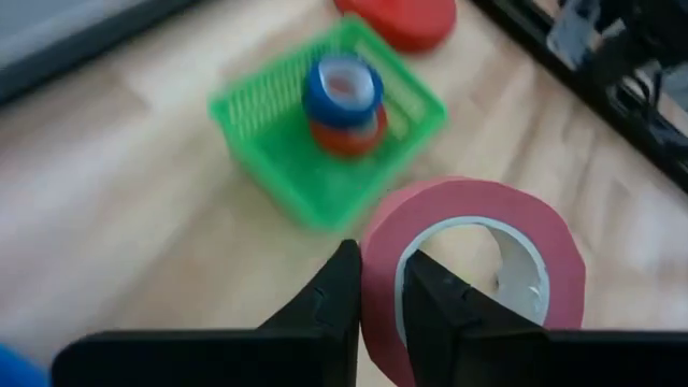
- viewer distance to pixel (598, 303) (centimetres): 37.7
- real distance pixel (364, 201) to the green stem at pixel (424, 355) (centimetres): Not in frame
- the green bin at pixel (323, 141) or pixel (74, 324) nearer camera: pixel (74, 324)
